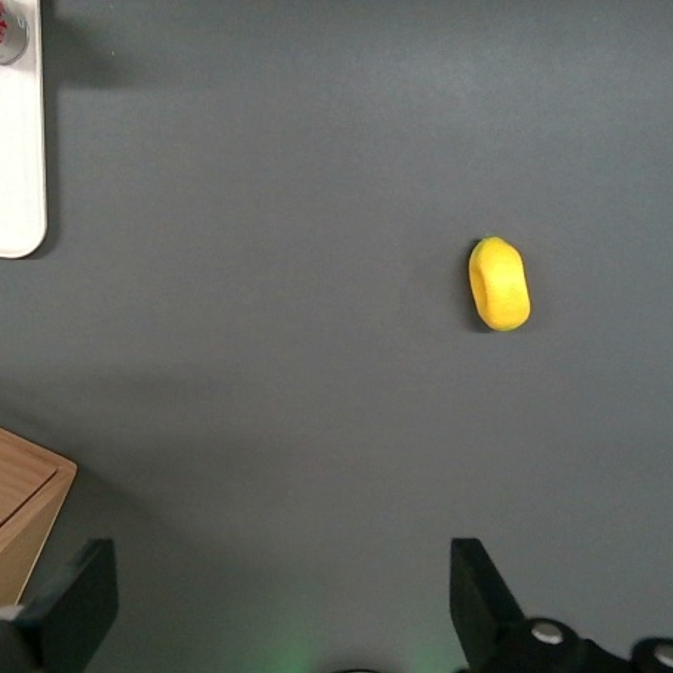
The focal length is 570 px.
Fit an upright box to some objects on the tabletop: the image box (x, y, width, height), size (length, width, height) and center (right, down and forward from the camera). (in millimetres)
yellow toy: [469, 236, 61, 95], [81, 45, 47], [142, -49, 522] mm

